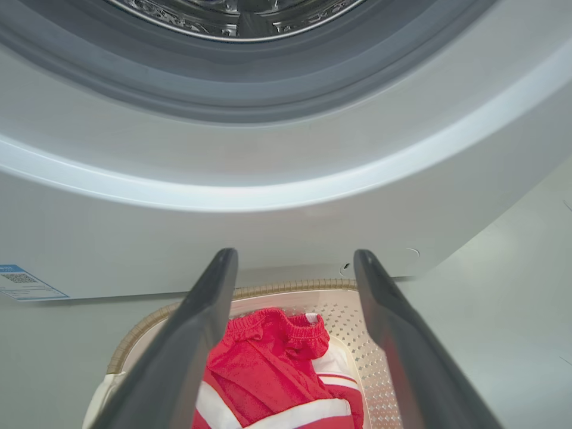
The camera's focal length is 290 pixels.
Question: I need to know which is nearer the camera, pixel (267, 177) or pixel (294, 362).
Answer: pixel (267, 177)

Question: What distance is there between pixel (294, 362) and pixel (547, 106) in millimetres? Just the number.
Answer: 319

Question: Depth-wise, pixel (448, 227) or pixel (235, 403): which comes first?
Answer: pixel (235, 403)

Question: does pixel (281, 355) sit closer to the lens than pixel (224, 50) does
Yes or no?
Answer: No.

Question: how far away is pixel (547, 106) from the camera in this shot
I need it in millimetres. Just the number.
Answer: 183

